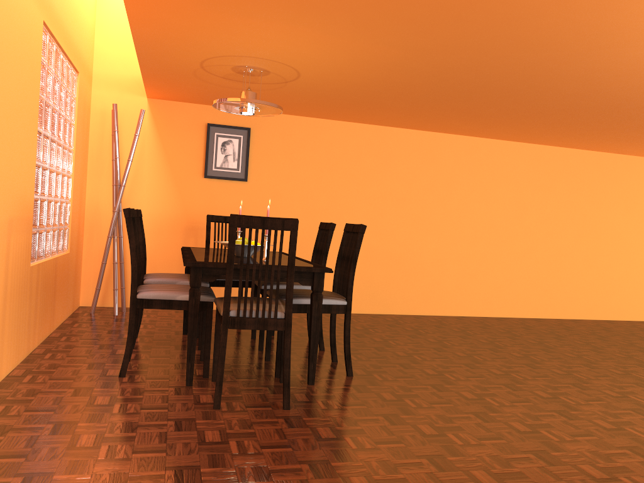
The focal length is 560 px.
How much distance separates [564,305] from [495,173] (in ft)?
5.06

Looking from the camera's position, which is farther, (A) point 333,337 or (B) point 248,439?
(A) point 333,337

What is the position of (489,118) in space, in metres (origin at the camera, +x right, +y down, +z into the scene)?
(1.33, -0.98, 4.43)

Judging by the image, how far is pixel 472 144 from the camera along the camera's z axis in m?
5.29

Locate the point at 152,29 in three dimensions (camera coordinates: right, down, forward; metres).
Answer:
(-0.86, -1.08, 2.84)

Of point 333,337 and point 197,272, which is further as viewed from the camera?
point 333,337

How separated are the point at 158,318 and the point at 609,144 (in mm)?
4295

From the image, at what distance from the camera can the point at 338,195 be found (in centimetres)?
498

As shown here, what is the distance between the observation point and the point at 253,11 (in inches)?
98.4

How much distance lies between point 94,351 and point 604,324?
15.4 ft

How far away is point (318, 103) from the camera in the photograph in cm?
430

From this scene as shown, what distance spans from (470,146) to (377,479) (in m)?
4.10

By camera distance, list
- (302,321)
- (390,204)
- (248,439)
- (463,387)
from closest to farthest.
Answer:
(248,439)
(463,387)
(302,321)
(390,204)

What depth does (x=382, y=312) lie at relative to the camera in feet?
16.9

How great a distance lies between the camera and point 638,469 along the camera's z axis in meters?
1.96

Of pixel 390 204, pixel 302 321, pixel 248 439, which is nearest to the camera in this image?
pixel 248 439

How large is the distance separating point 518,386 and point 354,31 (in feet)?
6.56

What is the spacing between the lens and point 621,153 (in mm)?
5647

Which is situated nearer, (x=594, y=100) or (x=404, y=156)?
(x=594, y=100)

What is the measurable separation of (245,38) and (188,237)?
7.14 feet

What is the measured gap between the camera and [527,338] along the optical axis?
4386 mm

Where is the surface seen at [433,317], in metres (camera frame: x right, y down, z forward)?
(1.02, 0.70, 5.12)

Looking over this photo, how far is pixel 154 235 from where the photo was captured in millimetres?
4594
